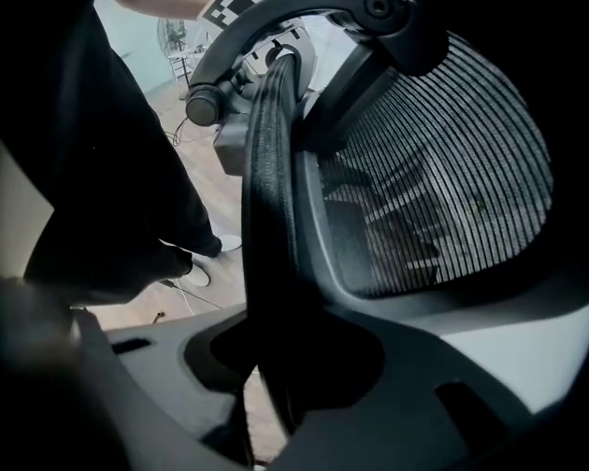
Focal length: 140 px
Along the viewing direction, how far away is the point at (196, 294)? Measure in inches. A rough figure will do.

34 inches

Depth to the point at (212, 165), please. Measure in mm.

1147 millimeters

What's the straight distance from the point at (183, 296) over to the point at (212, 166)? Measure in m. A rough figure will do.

1.14 meters

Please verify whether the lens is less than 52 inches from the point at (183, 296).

Yes

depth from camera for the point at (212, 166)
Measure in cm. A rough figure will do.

114 centimeters

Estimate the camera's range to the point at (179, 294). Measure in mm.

819 millimeters

